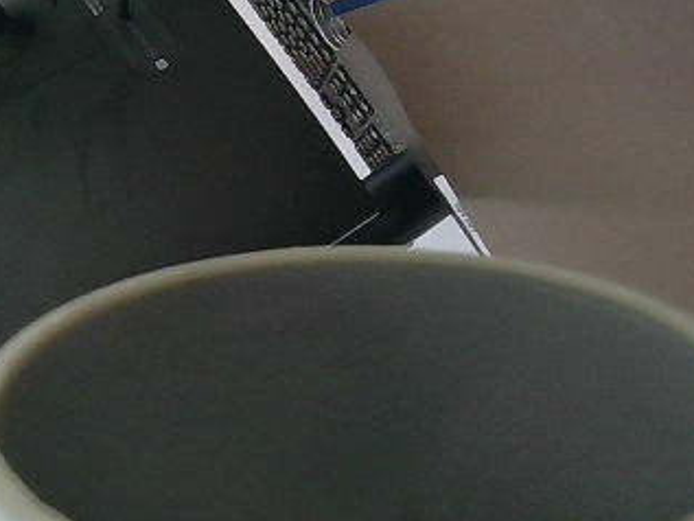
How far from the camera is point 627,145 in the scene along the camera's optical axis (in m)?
0.48

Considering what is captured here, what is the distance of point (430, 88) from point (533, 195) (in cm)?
9.1

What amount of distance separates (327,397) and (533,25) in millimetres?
362

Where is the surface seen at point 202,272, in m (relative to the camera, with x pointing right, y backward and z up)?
(-0.022, -0.152, -0.002)

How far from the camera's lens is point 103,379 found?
0.14 m

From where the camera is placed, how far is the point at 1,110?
0.69 metres

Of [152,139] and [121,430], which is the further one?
[152,139]

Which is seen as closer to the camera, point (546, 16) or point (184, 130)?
point (546, 16)

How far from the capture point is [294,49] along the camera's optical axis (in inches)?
39.77

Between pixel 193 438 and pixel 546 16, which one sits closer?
pixel 193 438

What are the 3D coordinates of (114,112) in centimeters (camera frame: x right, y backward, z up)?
(-16.5, -70.5, 10.5)

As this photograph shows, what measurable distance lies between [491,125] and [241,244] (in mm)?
210

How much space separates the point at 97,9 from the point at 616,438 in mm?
652

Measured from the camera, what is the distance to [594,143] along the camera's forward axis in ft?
1.64

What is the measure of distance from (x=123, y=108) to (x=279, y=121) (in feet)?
0.37

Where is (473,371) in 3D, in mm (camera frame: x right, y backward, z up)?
(18, -151, -16)

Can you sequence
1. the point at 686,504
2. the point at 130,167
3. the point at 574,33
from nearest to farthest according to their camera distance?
the point at 686,504, the point at 574,33, the point at 130,167

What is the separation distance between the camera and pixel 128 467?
0.469 feet

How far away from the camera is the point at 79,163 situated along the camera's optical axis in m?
0.69

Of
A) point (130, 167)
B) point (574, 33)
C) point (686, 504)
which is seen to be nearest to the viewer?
point (686, 504)

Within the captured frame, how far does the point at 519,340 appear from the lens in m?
0.15

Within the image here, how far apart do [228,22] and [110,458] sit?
63.2 cm

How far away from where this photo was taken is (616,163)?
19.46 inches
